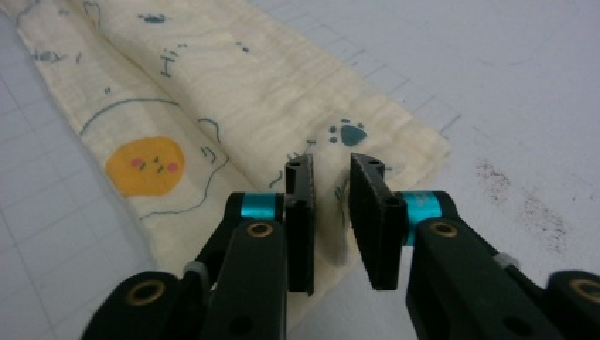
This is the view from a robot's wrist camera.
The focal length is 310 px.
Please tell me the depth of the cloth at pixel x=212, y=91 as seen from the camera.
0.145 meters
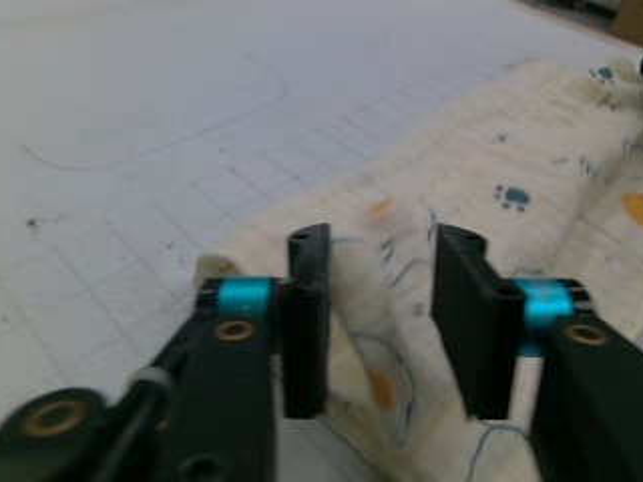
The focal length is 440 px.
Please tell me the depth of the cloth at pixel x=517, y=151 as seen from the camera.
0.216 meters
